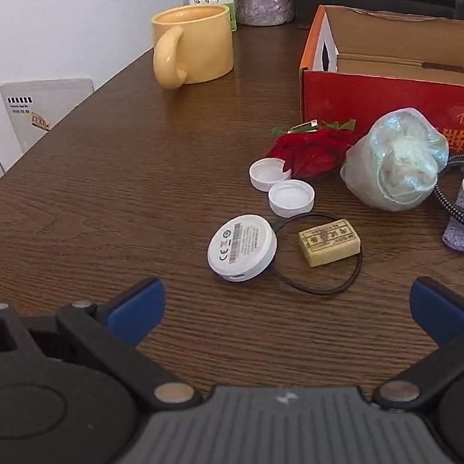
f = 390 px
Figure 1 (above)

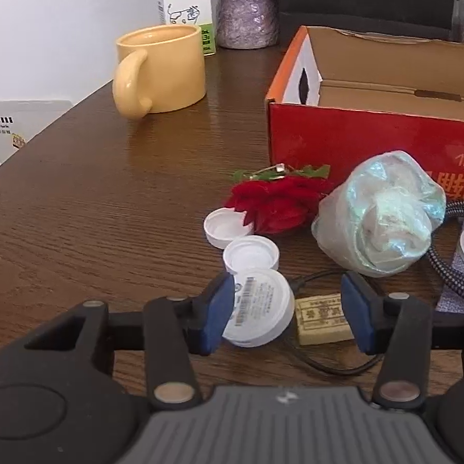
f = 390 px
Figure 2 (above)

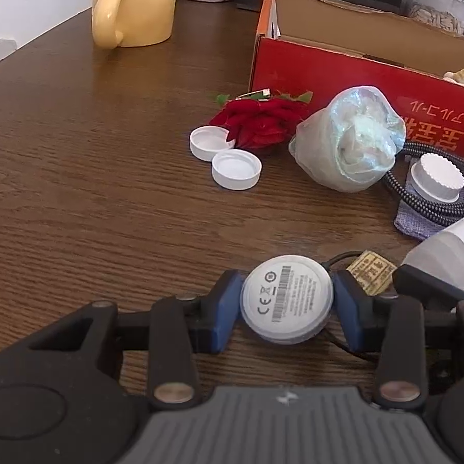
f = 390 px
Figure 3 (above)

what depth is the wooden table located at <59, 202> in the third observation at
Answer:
7.5 inches
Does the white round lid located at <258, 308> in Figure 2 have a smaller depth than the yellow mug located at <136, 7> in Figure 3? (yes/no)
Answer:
yes
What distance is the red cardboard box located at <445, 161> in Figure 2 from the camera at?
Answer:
8.9 inches
